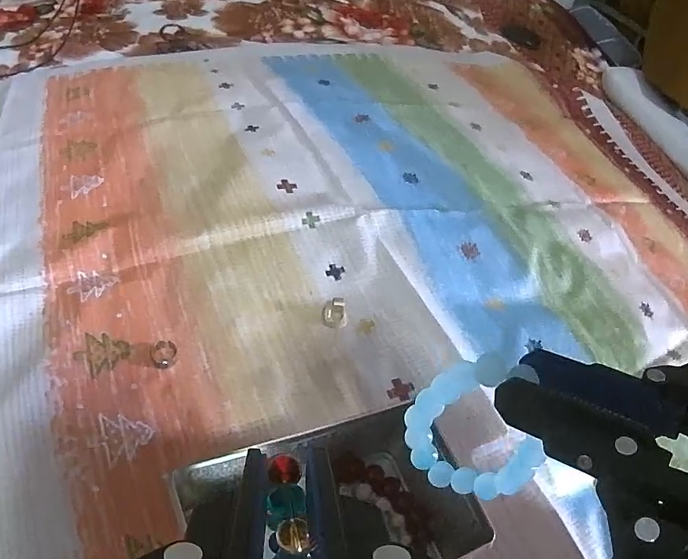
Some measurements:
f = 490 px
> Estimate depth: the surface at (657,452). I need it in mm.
approx. 106 millimeters
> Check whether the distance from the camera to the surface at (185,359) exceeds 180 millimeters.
yes
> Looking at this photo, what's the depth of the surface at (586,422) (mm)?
approx. 122 millimeters
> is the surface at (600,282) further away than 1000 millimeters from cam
no
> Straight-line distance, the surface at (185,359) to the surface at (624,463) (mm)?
approx. 276 millimeters
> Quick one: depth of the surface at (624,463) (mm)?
approx. 104 millimeters
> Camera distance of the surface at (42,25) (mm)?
approx. 635 millimeters
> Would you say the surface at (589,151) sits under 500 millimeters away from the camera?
no
